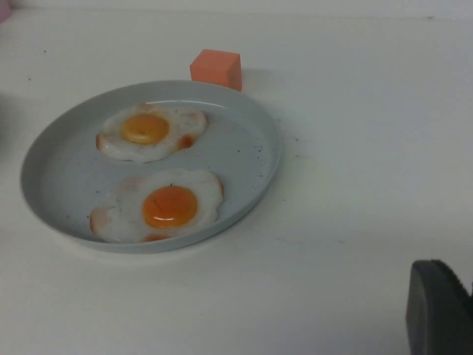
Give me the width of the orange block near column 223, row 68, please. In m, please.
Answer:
0.043
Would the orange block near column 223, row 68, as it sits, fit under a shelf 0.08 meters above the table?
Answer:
Yes.
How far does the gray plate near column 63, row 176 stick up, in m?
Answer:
0.019
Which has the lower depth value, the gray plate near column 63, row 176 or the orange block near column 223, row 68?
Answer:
gray plate
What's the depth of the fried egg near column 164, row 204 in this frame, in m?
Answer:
0.300
